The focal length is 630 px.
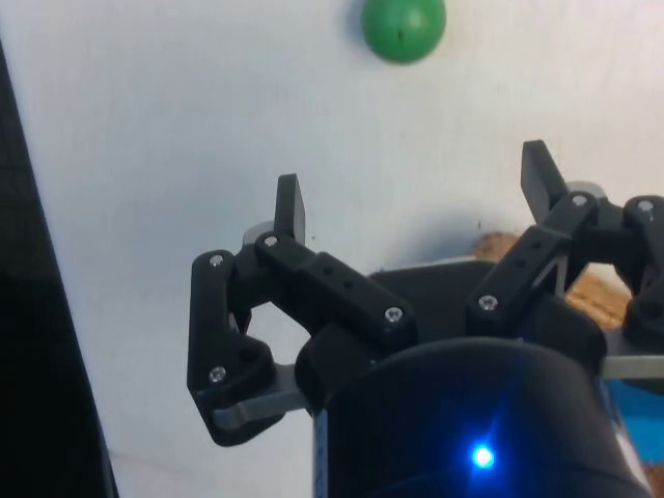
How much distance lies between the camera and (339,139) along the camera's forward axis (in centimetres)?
39.2

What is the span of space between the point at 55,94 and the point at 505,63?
26.5 cm

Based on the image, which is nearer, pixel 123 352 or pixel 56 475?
pixel 123 352

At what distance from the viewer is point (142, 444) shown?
596 mm

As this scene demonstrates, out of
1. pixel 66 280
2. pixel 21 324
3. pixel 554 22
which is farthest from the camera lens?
pixel 21 324

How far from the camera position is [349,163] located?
402mm

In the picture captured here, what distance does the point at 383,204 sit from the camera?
42.0cm

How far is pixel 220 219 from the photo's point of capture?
433 mm

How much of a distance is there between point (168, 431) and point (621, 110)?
453mm

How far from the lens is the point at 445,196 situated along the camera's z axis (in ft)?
1.359

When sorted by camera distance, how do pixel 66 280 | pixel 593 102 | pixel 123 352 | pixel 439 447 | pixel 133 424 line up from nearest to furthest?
pixel 439 447
pixel 593 102
pixel 66 280
pixel 123 352
pixel 133 424

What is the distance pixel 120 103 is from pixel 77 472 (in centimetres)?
119.1

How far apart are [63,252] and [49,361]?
3.734ft

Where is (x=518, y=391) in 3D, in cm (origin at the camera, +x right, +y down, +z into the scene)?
(3.2, 2.3, 11.0)

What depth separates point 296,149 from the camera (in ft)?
1.304

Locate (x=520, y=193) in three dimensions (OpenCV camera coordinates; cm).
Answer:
(12.1, -4.3, 41.1)

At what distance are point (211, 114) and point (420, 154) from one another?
0.431 ft

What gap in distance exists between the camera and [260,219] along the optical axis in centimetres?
43.1

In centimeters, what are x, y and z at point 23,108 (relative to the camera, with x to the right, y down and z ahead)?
(-18.9, -9.3, 38.8)

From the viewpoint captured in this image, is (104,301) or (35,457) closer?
(104,301)

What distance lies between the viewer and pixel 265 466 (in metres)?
0.611

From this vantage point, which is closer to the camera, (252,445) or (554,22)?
(554,22)

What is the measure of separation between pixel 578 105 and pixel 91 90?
287mm
